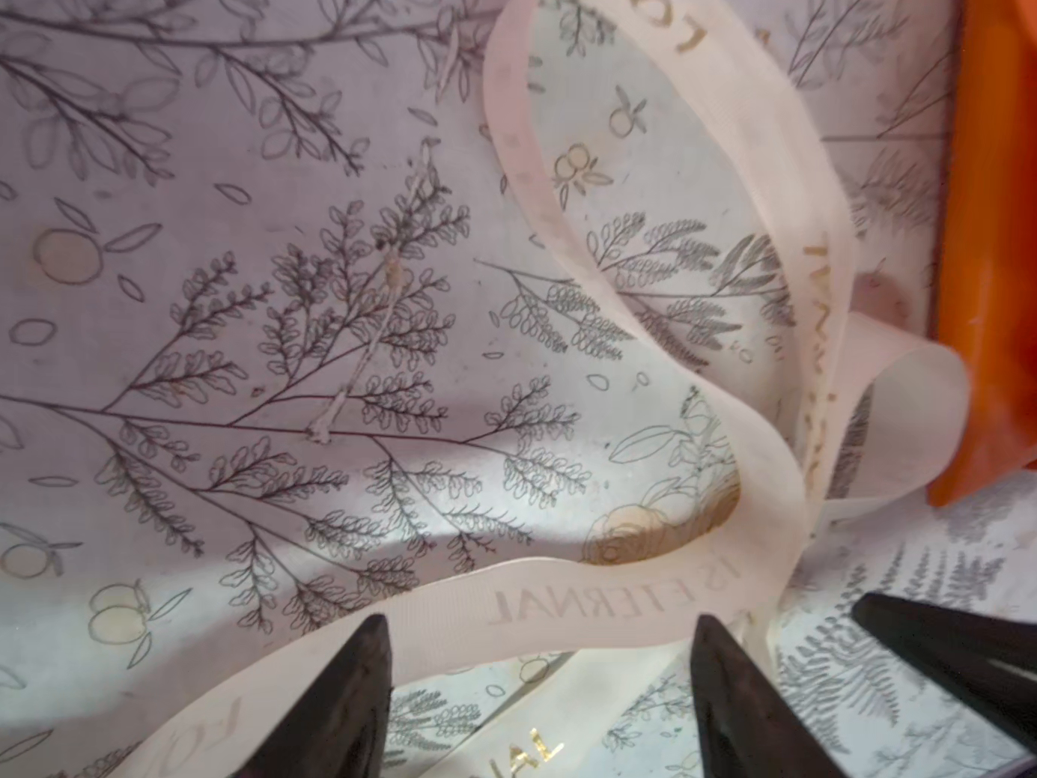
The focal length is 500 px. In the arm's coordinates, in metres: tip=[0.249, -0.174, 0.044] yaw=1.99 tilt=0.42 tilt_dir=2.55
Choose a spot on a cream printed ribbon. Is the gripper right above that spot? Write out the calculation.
Cream printed ribbon: pixel (531, 605)
Going straight down, the gripper lands at: (485, 532)
Gap right in the picture ≈ 0.009 m
Gap up in the picture ≈ -0.015 m
Picture right, in the arm's axes = (cos(yaw), sin(yaw)) = (cos(1.99), sin(1.99)) = (-0.407, 0.913)
Picture up, in the arm's axes = (-sin(yaw), cos(yaw)) = (-0.913, -0.407)
Move = gap right * picture right + gap up * picture up = 0.009 * (-0.407, 0.913) + (-0.015) * (-0.913, -0.407) = (0.010, 0.014) m
New position = tip + move = (0.249, -0.174) + (0.010, 0.014) = (0.259, -0.160) m
Length of the move = sqrt(0.010^2 + 0.014^2) = 0.017 m
Lined up (within 0.02 m)? 0.017 < 0.02, so yes
